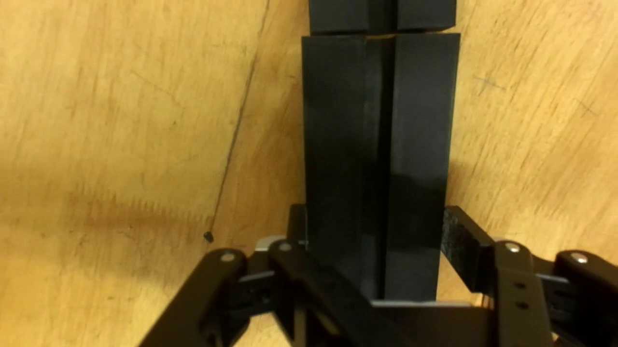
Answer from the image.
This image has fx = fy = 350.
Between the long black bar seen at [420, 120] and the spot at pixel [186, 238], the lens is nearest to the long black bar seen at [420, 120].
